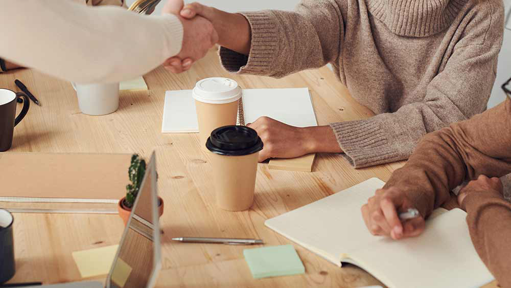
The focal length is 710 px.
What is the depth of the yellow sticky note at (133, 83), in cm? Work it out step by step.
Opposite edges: (119, 86), (147, 85)
Real span parallel to the image plane: about 6.8 cm
Span in the image = sqrt((147 - 119)^2 + (86 - 85)^2) = 28 px
Depth = focal length * real span / span in the image = 710 * 6.8 / 28 = 172.4 cm
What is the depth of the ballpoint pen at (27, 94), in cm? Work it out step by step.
Opposite edges: (15, 79), (38, 105)
Real span parallel to the image plane: about 8.1 cm
Span in the image = sqrt((38 - 15)^2 + (105 - 79)^2) = 35 px
Depth = focal length * real span / span in the image = 710 * 8.1 / 35 = 164.3 cm
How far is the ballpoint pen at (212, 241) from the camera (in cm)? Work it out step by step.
Opposite edges: (171, 239), (263, 242)
Real span parallel to the image plane: about 14.1 cm
Span in the image = sqrt((263 - 171)^2 + (242 - 239)^2) = 92 px
Depth = focal length * real span / span in the image = 710 * 14.1 / 92 = 108.8 cm
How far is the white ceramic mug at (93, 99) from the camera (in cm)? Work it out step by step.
Opposite edges: (73, 88), (119, 88)
Real span parallel to the image plane: about 9.9 cm
Span in the image = 119 - 73 = 46 px
Depth = focal length * real span / span in the image = 710 * 9.9 / 46 = 152.8 cm
